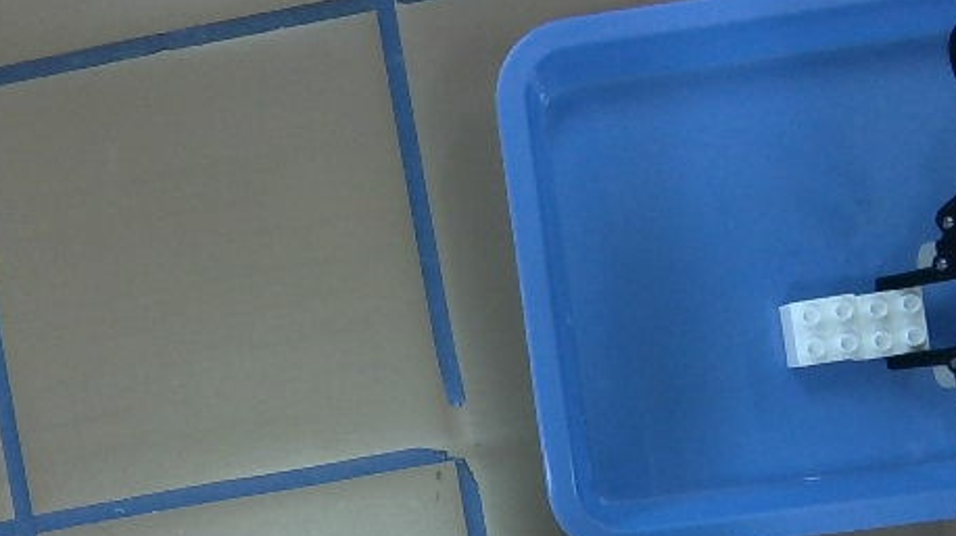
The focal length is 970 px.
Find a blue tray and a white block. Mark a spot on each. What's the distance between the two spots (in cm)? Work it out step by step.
Blue tray: pixel (725, 157), depth ≈ 49.9 cm
White block: pixel (881, 324), depth ≈ 47.7 cm
Difference in the image plane ≈ 11.3 cm
Depth difference = 49.9 - 47.7 = 2.2 cm
Total distance = √(difference in the image plane² + depth difference²) = √(11.3² + 2.2²) = 11.5 cm
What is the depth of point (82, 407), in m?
0.52
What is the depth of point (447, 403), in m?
0.51
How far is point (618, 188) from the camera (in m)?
0.50
